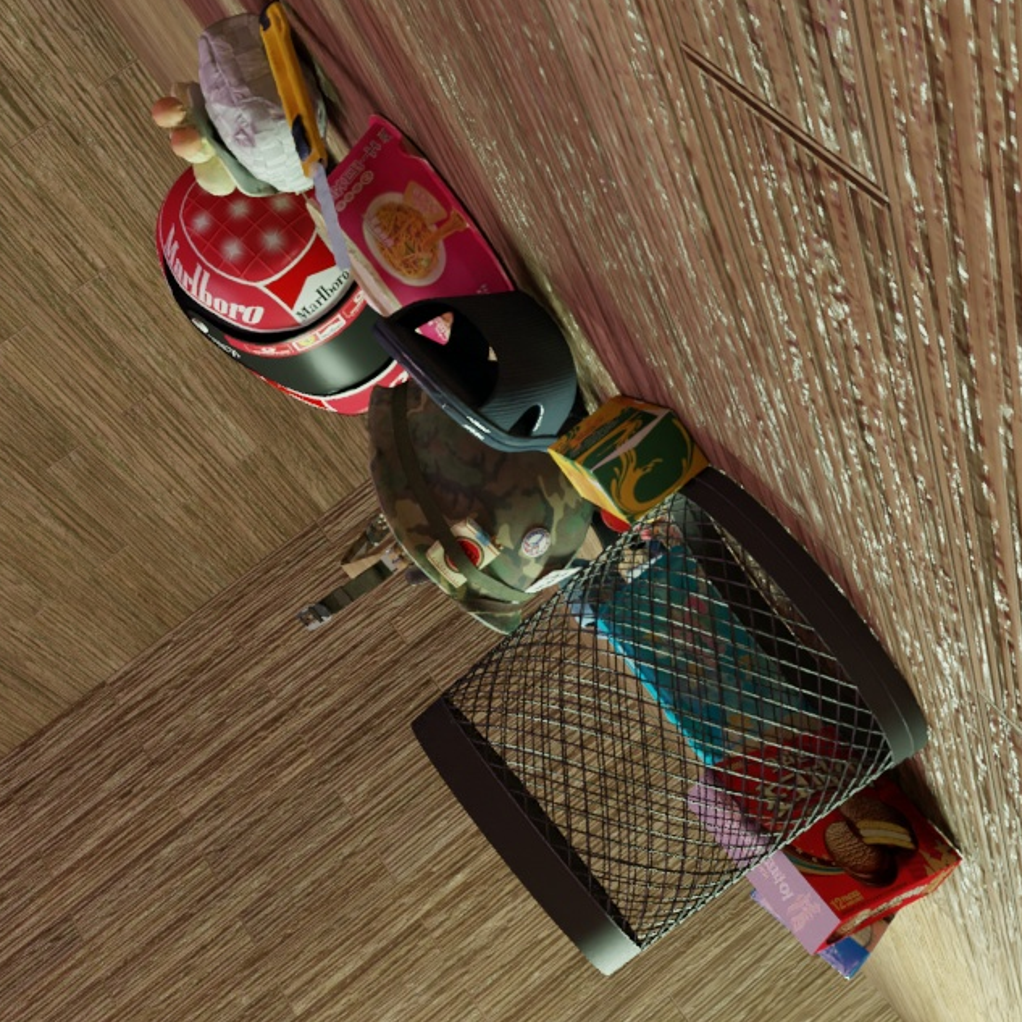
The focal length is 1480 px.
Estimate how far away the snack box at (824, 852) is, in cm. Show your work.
Endpoints: (749, 747), (886, 921)
True span ≈ 15.2 cm
Span in the image = sqrt((886 - 749)^2 + (921 - 747)^2) = 221 px
Distance from the camera = focal length * true span / span in the image = 1480 * 15.2 / 221 = 101.8 cm
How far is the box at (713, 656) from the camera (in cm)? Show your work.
Endpoints: (630, 576), (761, 741)
True span ≈ 16.6 cm
Span in the image = sqrt((761 - 630)^2 + (741 - 576)^2) = 211 px
Distance from the camera = focal length * true span / span in the image = 1480 * 16.6 / 211 = 116.4 cm
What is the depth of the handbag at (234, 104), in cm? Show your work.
Endpoints: (210, 24), (266, 196)
True span ≈ 13.9 cm
Span in the image = sqrt((266 - 210)^2 + (196 - 24)^2) = 181 px
Distance from the camera = focal length * true span / span in the image = 1480 * 13.9 / 181 = 113.7 cm
